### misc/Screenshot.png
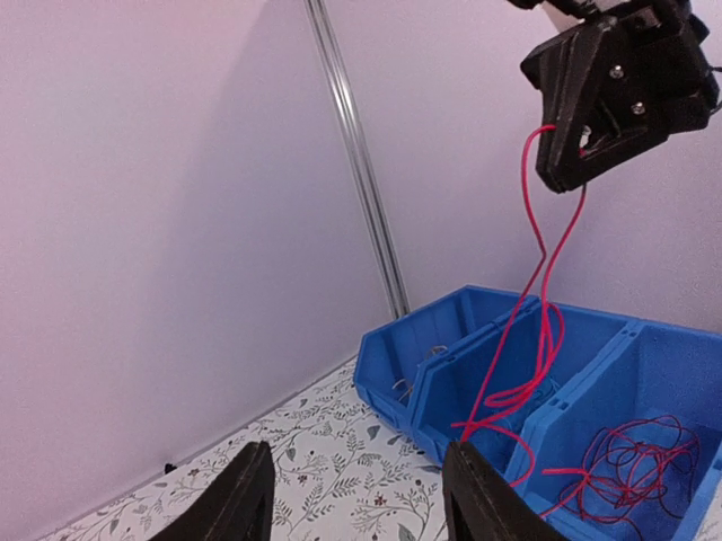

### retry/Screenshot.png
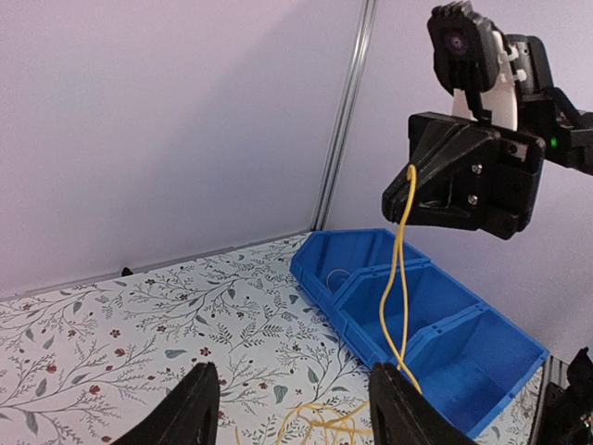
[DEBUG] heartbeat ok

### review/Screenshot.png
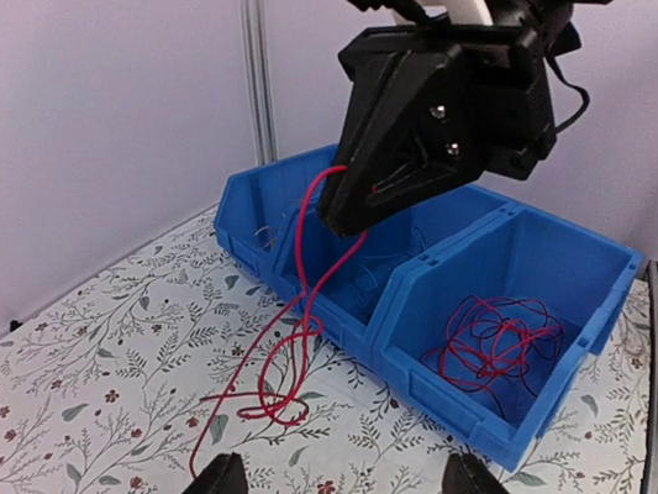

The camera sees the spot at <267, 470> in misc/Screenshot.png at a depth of nine centimetres.
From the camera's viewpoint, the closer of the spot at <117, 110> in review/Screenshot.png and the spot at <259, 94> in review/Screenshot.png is the spot at <117, 110> in review/Screenshot.png.
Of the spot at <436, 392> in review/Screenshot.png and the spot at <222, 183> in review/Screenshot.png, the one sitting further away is the spot at <222, 183> in review/Screenshot.png.
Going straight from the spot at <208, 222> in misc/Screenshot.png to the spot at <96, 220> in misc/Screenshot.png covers eighteen centimetres.
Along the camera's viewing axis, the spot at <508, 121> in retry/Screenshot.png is seventeen centimetres out.
